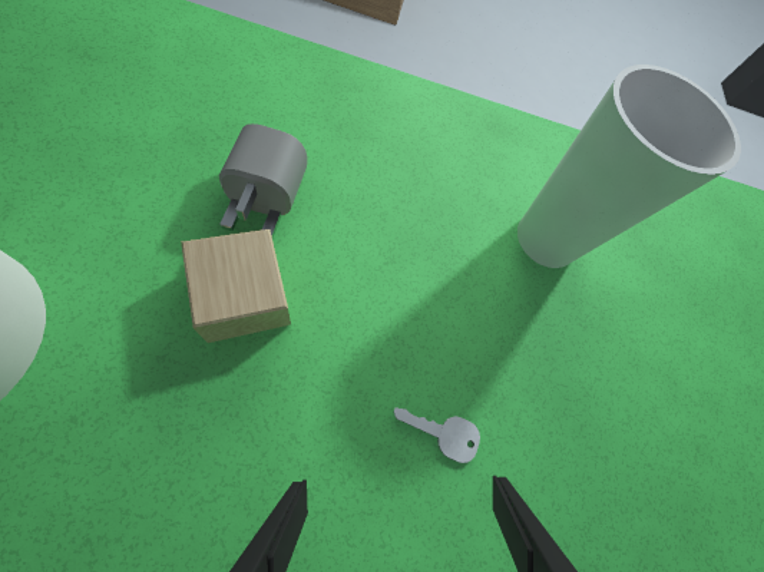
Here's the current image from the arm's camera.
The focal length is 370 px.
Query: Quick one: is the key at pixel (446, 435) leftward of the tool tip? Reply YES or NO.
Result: NO
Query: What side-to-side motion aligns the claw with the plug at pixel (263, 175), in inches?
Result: left 2.8 in
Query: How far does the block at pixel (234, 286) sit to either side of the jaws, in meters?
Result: left 0.079 m
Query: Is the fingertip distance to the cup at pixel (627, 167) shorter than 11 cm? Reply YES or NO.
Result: NO
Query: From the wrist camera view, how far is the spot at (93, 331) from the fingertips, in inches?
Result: about 6.5 in
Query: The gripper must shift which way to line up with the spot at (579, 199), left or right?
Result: right
